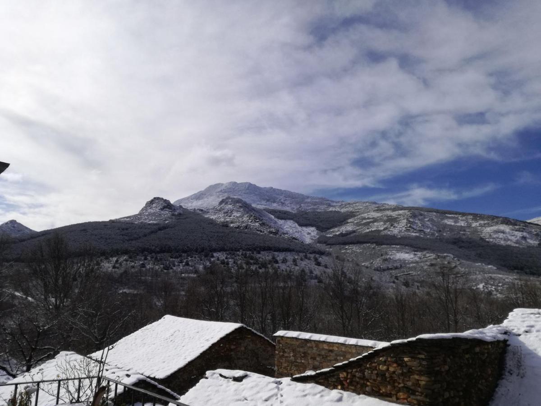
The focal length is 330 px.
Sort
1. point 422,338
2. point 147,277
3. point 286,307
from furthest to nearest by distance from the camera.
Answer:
point 147,277
point 286,307
point 422,338

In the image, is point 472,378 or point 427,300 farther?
point 427,300

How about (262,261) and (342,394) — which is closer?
(342,394)

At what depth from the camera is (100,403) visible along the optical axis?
6656 millimetres

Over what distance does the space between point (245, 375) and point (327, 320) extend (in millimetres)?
33662

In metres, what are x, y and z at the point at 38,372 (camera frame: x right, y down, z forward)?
(-9.73, 7.10, 13.62)

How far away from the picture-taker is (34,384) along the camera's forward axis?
11.2m

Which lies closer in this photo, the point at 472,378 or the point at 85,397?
the point at 472,378

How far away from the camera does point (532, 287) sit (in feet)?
113

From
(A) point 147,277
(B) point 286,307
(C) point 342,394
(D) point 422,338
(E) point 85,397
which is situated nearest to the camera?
(D) point 422,338

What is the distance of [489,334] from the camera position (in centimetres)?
800

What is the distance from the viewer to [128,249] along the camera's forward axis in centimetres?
6888

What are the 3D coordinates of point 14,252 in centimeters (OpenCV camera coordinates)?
(-4099, 791, 5212)

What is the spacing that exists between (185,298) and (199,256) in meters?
27.2

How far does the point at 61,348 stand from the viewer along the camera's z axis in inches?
975

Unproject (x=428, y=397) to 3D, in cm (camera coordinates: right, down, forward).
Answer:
(299, 368, 615)

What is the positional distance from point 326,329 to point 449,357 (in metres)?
35.5

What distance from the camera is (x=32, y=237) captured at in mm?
76562

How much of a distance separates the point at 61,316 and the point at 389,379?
25863 millimetres

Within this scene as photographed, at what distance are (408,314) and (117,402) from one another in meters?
38.2

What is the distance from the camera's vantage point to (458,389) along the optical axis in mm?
6594

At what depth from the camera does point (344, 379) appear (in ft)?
24.9

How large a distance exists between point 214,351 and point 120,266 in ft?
166
